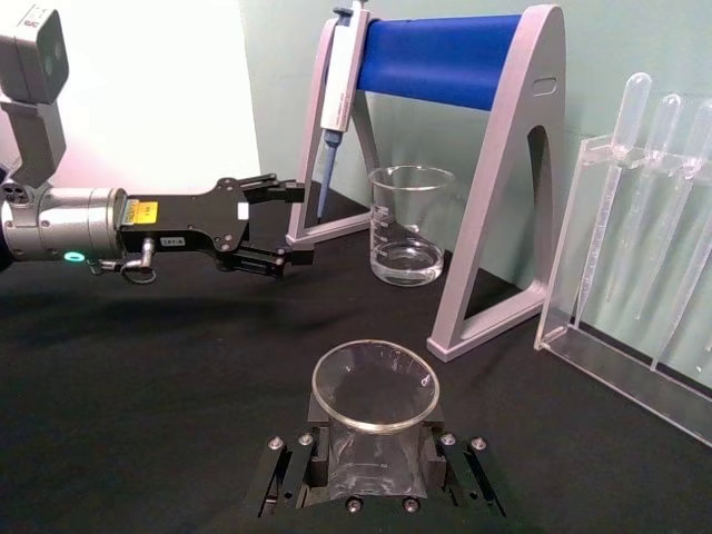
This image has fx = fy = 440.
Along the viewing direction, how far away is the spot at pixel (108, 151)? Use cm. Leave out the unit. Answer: 91.2
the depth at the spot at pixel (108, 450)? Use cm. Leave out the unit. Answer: 30.5
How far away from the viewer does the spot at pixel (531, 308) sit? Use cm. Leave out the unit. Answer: 43.1
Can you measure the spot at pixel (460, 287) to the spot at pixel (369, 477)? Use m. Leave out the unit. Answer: 0.239
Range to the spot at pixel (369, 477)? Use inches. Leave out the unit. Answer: 5.6
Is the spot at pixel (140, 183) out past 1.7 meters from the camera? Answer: nope
